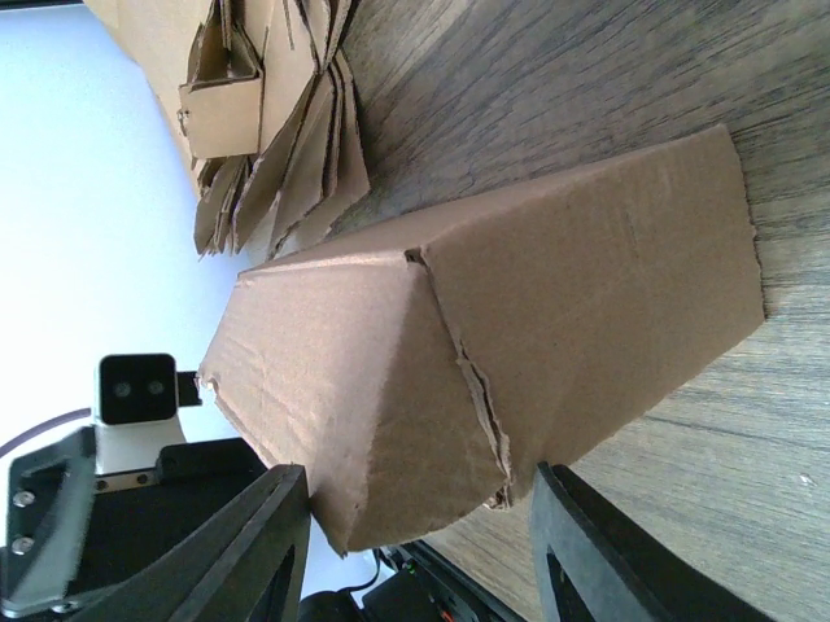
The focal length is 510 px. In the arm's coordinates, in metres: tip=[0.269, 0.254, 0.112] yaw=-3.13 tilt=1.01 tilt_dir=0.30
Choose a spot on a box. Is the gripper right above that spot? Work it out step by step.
Box: at (519, 337)
Where the gripper would land: (420, 493)
Offset right in the picture ≈ -0.003 m
Offset up in the picture ≈ 0.026 m
Picture right, in the arm's axes = (cos(yaw), sin(yaw)) = (cos(-3.13), sin(-3.13)) = (-1.000, -0.012)
Picture up, in the arm's axes = (-sin(yaw), cos(yaw)) = (0.012, -1.000)
Move = offset right × picture right + offset up × picture up = -0.003 × (-1.000, -0.012) + 0.026 × (0.012, -1.000) = (0.003, -0.026) m
Goal = tip + move = (0.269, 0.254) + (0.003, -0.026) = (0.272, 0.228) m
Length of the move = √(0.003² + (-0.026)²) = 0.026 m
Lined up (within 0.02 m)? 0.026 ≥ 0.02, so no
